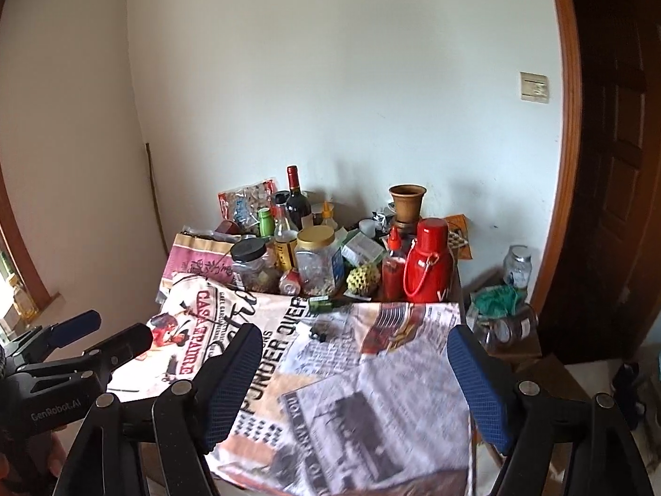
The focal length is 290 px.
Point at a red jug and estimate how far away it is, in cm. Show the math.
Location: (427, 273)
Edges: (423, 302), (436, 218)
Size in pixels = sqrt((436 - 423)**2 + (302 - 218)**2) = 85 px
Physical size ~ 17.7 cm
Depth = focal length * physical size / size in pixels = 290 * 17.7 / 85 = 60.4 cm
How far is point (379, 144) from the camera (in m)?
0.802
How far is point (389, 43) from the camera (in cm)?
63.5
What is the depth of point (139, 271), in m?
0.973
